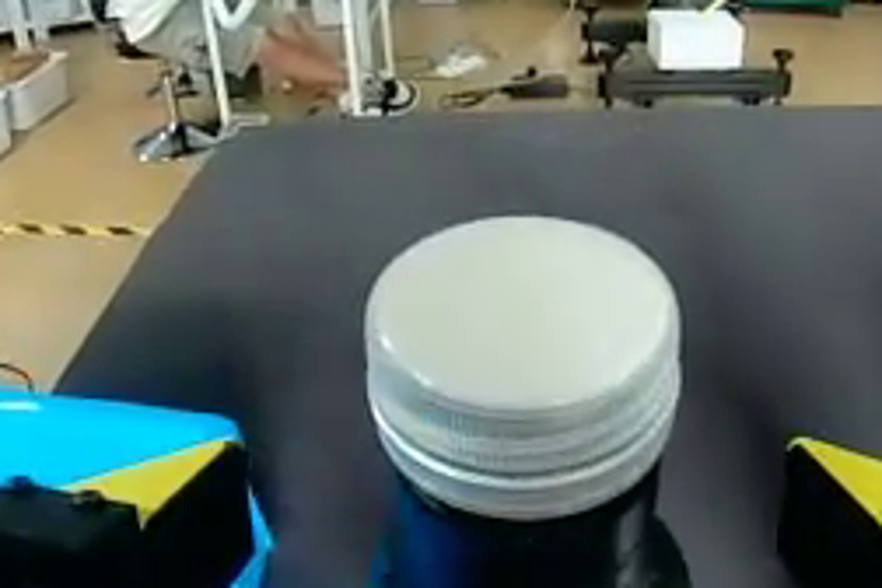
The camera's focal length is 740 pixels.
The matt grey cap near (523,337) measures 3.6cm across.
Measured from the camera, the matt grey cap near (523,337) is 8.4cm away.
